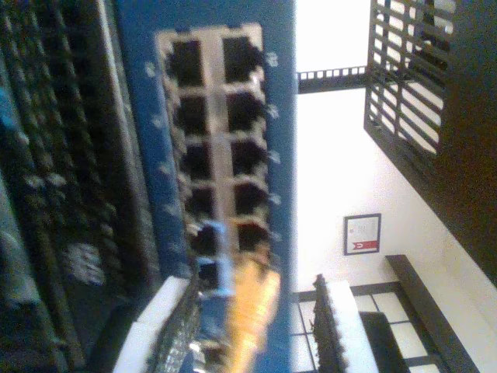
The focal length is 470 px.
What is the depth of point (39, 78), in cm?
11.0
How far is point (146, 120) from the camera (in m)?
0.129
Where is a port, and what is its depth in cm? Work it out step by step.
Pixel: (242, 56)
Edge pixels: (241, 37), (245, 81)
Span in the image = √((245 - 241)² + (81 - 37)²) = 44 px
Real span ≈ 1.1 cm
Depth = focal length × real span / span in the image = 470 × 1.1 / 44 = 11.8 cm
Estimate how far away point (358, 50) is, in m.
3.521
